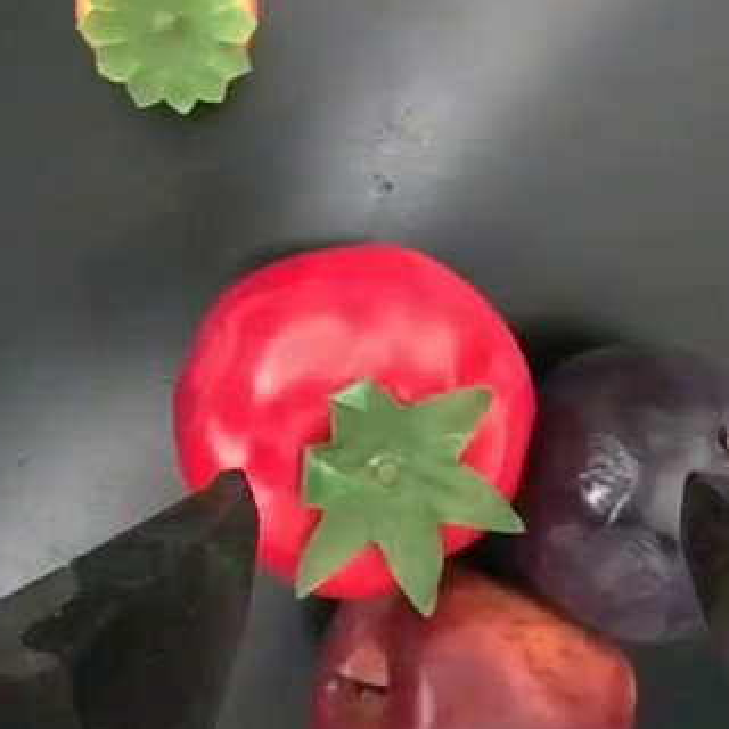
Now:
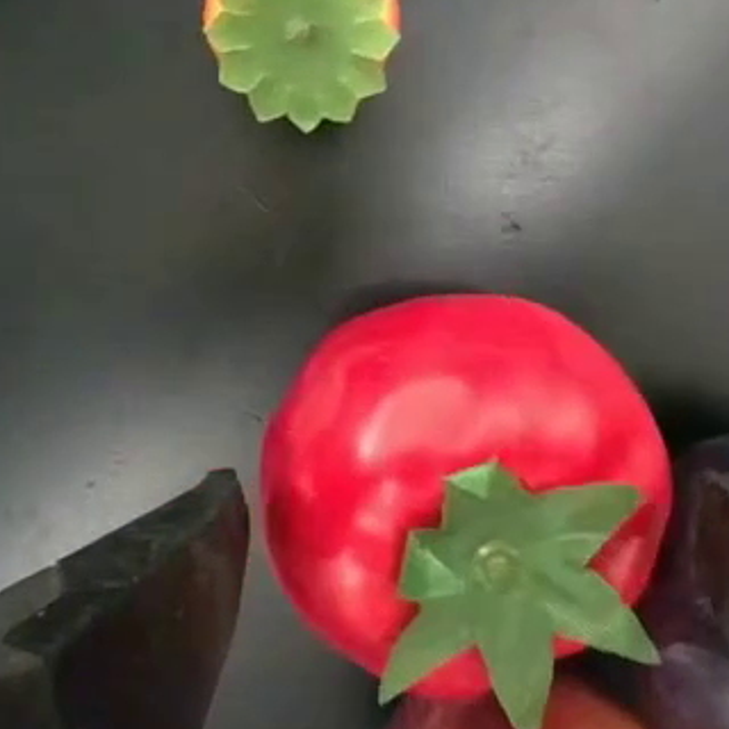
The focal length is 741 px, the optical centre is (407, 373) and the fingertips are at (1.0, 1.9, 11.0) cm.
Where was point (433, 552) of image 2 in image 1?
[328, 463]
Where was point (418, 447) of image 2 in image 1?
[306, 377]
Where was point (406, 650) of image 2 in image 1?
[315, 552]
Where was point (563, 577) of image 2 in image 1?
[442, 473]
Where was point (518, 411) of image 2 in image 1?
[390, 338]
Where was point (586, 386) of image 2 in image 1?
[448, 312]
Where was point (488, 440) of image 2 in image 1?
[366, 365]
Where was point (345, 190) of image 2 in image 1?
[226, 164]
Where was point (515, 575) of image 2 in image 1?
[402, 477]
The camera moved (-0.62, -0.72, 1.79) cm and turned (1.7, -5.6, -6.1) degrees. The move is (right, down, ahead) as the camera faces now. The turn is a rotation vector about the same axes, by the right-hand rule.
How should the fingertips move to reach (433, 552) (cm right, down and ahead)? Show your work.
Same point in image 1: (328, 463)
Lens distortion: small
Corrected for the turn = (328, 463) rotated by (-1.7, 5.6, 6.1) degrees = (390, 480)
Shift in y = 480 - 552 = -72 px
Pixels from centre = 480 - 373 = 107 px
Depth = (focal length · move down - pixels from centre · move ahead) / shift = (741 · (-0.72) - 107 · 1.79) / (-72) = (-533.52 - 191.53) / (-72) = -725.05 / (-72) = 10.1 cm
Right of the camera = (x - centre x) · depth / focal length = (433 - 407) · 10.1 / 741 = 0.4 cm
Down from the camera = (y - centre y) · depth / focal length = (552 - 373) · 10.1 / 741 = 2.4 cm
Offset = (right, down, depth) - fingertips = (0.4, 2.4, 10.1) - (1.0, 1.9, 11.0) = (-0.6, 0.5, -0.9) cm
Between the fingers? yes
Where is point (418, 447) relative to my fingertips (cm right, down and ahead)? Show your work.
Same point in image 1: (306, 377)
Lens distortion: small
Corrected for the turn = (306, 377) rotated by (-1.7, 5.6, 6.1) degrees = (378, 392)
Shift in y = 392 - 447 = -55 px
Pixels from centre = 392 - 373 = 19 px
Depth = (focal length · move down - pixels from centre · move ahead) / shift = (741 · (-0.72) - 19 · 1.79) / (-55) = (-533.52 - 34.01) / (-55) = -567.53 / (-55) = 10.3 cm
Right of the camera = (x - centre x) · depth / focal length = (418 - 407) · 10.3 / 741 = 0.2 cm
Down from the camera = (y - centre y) · depth / focal length = (447 - 373) · 10.3 / 741 = 1.0 cm
Offset = (right, down, depth) - fingertips = (0.2, 1.0, 10.3) - (1.0, 1.9, 11.0) = (-0.8, -0.9, -0.7) cm
Between the fingers? maybe
